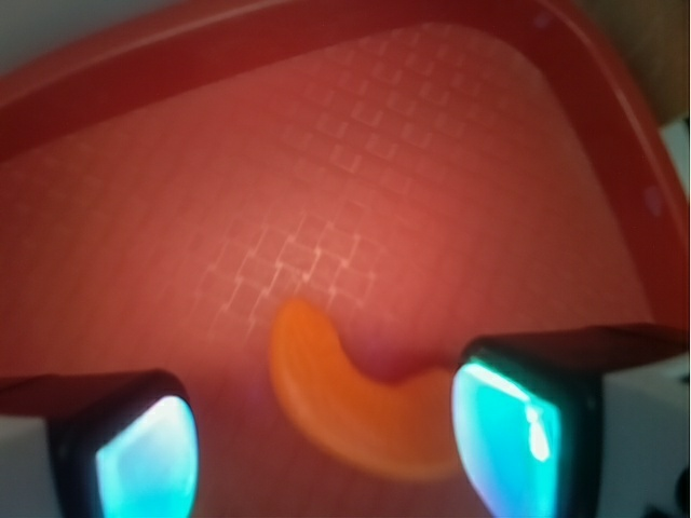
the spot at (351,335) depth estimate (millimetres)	100
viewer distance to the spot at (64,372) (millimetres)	93
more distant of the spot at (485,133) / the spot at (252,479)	spot at (485,133)
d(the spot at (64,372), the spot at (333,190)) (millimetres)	92
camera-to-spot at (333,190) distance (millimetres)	107
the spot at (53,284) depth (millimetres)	97
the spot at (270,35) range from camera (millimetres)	107
